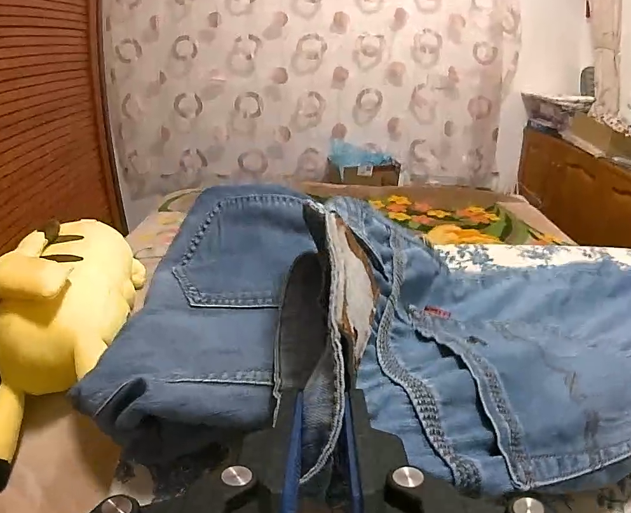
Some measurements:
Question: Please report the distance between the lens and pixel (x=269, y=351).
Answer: Roughly 8.5 in.

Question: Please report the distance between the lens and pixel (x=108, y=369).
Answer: Roughly 7.4 in.

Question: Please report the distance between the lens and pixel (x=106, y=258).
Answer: Roughly 24.1 in.

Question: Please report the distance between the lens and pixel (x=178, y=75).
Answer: Roughly 70.5 in.

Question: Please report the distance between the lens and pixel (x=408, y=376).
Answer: Roughly 6.4 in.

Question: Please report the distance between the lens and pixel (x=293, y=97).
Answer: Roughly 74.8 in.

